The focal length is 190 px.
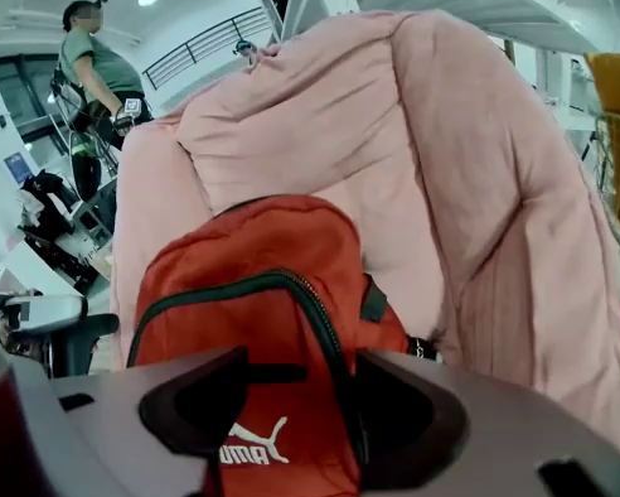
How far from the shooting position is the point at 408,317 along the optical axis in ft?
0.791

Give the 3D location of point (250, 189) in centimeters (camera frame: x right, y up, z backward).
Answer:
(-9.1, 9.1, -27.7)

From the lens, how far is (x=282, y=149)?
0.241 metres

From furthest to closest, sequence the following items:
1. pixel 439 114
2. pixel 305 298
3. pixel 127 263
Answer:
1. pixel 127 263
2. pixel 439 114
3. pixel 305 298

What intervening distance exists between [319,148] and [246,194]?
129mm

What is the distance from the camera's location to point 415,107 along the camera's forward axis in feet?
0.676

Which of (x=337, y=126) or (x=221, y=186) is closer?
(x=337, y=126)

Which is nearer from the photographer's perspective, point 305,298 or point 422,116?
point 305,298

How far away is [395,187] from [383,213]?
0.134 feet

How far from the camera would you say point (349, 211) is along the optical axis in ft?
0.908

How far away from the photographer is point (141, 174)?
0.810 feet

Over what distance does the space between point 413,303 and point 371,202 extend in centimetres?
15.4

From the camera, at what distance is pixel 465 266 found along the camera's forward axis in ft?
0.678

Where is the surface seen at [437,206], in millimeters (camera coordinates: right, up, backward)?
(170, 57, -228)

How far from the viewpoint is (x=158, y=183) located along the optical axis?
0.254m

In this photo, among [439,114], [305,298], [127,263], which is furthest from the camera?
[127,263]

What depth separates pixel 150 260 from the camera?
0.231m

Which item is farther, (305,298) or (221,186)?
(221,186)

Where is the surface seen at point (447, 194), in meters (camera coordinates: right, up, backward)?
(0.174, 0.068, -0.211)

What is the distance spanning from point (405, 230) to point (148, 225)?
38.7 cm

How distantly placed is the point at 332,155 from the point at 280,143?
2.80 inches

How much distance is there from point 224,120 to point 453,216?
33.3cm

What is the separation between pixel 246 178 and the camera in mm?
268
